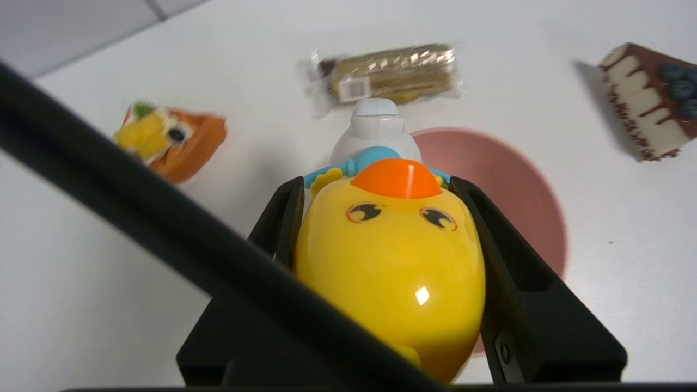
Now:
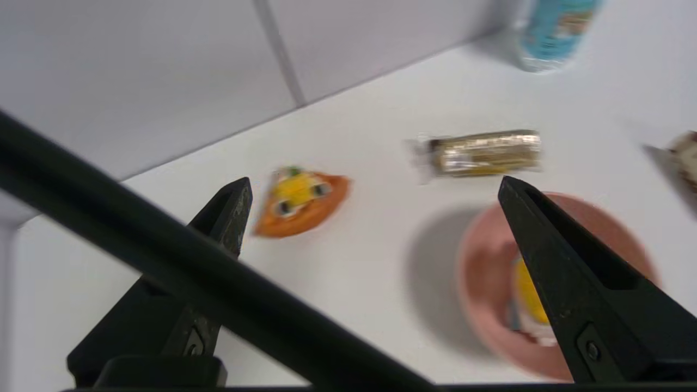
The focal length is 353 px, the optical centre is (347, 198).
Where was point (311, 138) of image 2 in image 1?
[178, 62]
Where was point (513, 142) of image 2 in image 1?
[422, 61]
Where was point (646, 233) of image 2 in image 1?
[567, 168]
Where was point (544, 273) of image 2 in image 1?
on the gripper
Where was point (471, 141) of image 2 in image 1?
[373, 62]
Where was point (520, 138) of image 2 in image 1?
[431, 56]
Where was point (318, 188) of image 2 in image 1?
[175, 132]
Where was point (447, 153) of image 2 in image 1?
[345, 78]
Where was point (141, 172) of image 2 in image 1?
out of view
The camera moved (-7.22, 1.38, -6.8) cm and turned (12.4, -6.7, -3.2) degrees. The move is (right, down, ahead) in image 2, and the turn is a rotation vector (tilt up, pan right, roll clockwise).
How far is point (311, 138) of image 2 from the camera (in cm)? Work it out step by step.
Same point in image 1: (178, 62)
Lens distortion: small
Corrected for the turn = (178, 62) rotated by (-12.4, 6.7, 3.2) degrees = (239, 141)
Shift in x = 239 - 311 = -72 px
Pixels from centre = 239 - 347 = -108 px
Depth = (focal length · move right - pixels from centre · move ahead) / shift = (353 · (-7.22) - (-108) · (-6.8)) / (-72) = (-2548.66 - 734.4) / (-72) = -3283.06 / (-72) = 45.6 cm
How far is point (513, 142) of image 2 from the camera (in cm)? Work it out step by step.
Same point in image 1: (422, 61)
Lens distortion: small
Corrected for the turn = (422, 61) rotated by (-12.4, 6.7, 3.2) degrees = (466, 146)
Shift in x = 466 - 513 = -47 px
Pixels from centre = 466 - 347 = 119 px
Depth = (focal length · move right - pixels from centre · move ahead) / shift = (353 · (-7.22) - 119 · (-6.8)) / (-47) = (-2548.66 - (-809.2)) / (-47) = -1739.46 / (-47) = 37.0 cm
